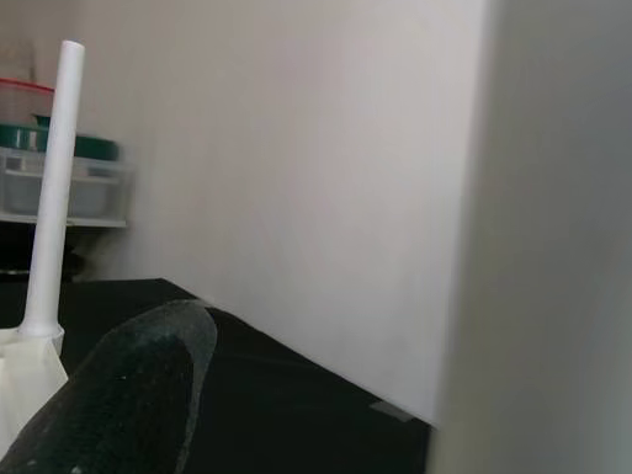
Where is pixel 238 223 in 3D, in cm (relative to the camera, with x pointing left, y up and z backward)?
(14.1, 2.4, -92.2)

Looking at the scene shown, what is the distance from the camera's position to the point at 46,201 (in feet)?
2.091

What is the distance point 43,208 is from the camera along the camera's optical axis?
639mm

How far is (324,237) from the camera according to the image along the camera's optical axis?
817mm

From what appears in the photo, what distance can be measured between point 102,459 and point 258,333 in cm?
83.3

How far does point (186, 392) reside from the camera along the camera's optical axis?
78mm

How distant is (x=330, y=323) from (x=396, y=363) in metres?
0.127

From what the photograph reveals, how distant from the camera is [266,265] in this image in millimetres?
882

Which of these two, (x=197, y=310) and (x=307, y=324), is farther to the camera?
(x=307, y=324)

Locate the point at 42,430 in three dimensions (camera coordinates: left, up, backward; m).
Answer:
(0.035, -0.025, -0.064)

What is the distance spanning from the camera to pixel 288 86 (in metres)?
0.865

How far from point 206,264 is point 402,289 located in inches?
16.06

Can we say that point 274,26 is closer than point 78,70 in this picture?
No

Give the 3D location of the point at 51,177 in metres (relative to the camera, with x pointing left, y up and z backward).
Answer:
(0.326, 0.072, -0.633)

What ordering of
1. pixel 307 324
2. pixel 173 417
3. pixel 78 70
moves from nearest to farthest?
pixel 173 417 → pixel 78 70 → pixel 307 324

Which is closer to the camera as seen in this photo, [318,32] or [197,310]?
[197,310]

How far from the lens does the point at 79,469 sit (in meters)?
0.061

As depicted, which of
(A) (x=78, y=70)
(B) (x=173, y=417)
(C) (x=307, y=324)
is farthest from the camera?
(C) (x=307, y=324)

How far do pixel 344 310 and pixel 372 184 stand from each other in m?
0.204

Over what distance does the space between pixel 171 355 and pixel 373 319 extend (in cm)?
70.2

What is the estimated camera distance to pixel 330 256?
809 millimetres

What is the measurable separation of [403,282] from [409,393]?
162mm

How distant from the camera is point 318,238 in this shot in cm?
82.3
